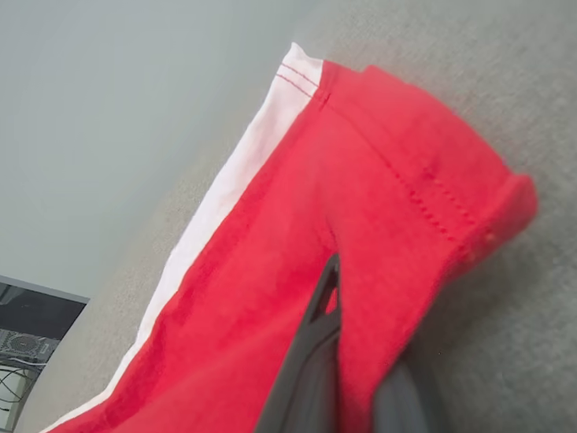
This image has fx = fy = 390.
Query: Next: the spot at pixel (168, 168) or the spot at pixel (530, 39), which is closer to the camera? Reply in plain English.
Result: Measured from the camera, the closer of the spot at pixel (168, 168) and the spot at pixel (530, 39) is the spot at pixel (530, 39).
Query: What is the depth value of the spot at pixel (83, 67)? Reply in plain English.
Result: The z-distance from the camera to the spot at pixel (83, 67) is 0.604 m.
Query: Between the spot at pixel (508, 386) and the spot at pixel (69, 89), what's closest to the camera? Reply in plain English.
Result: Comparing the spot at pixel (508, 386) with the spot at pixel (69, 89), the nearer to the camera is the spot at pixel (508, 386).
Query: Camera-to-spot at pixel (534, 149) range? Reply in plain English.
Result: The photo places the spot at pixel (534, 149) at a depth of 0.108 m.
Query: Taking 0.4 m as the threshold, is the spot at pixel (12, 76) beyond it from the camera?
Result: Yes
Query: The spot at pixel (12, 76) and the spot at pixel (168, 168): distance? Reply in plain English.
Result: The distance separating the spot at pixel (12, 76) and the spot at pixel (168, 168) is roughly 0.252 m.
